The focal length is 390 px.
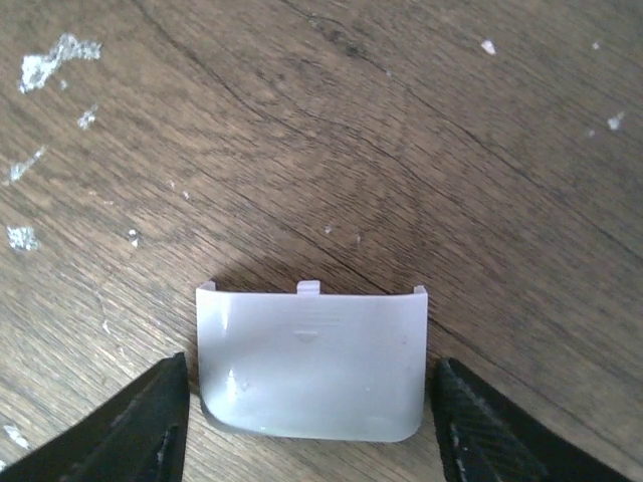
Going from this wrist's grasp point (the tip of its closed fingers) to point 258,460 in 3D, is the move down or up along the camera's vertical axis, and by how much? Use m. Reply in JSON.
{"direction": "down", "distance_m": 0.024}

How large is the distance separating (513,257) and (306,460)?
2.92 inches

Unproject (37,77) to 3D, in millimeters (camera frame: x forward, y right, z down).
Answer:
(99, -72, -42)

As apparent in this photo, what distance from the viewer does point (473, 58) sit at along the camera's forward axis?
0.295 ft

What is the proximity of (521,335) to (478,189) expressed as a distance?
0.037 metres

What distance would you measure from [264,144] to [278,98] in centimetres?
1.1

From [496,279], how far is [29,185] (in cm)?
12.2

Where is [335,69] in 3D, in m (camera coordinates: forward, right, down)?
(0.093, 0.004, -0.041)

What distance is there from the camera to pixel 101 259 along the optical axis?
4.02 inches

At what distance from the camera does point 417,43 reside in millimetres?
91

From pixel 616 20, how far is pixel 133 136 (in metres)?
0.116

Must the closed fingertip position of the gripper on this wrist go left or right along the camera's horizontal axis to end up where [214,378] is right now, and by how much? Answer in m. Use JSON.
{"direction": "left", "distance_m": 0.027}

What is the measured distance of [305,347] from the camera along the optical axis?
89 millimetres

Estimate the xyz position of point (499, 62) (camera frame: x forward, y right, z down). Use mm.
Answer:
(90, 42, -41)

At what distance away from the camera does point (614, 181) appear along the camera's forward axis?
90 millimetres

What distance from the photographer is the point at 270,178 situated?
96 mm

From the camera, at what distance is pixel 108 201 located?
10.1 cm

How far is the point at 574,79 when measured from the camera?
8.9 cm

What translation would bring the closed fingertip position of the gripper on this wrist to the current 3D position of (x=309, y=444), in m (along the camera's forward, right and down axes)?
(0.007, -0.004, 0.019)

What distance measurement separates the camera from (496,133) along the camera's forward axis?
3.58 inches

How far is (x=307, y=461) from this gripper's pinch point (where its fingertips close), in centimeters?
2.6
